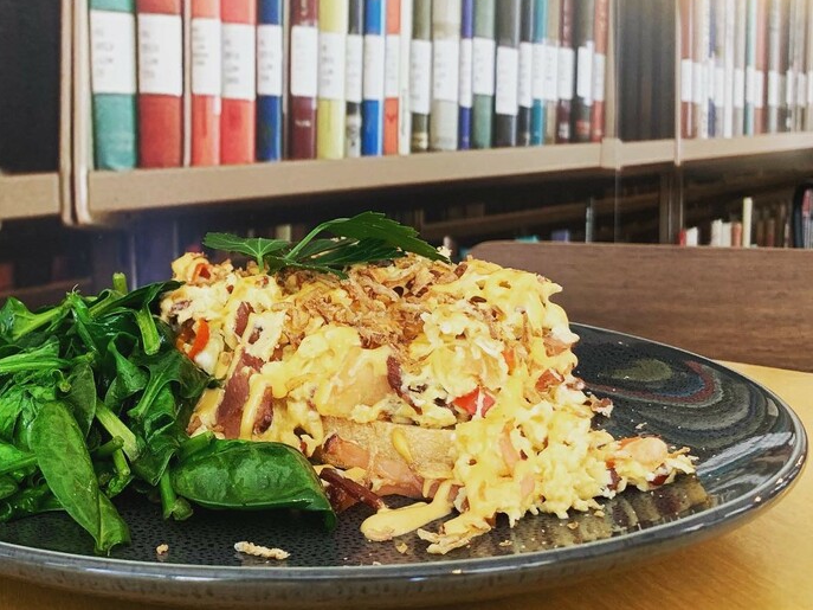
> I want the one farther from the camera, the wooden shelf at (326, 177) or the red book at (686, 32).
red book
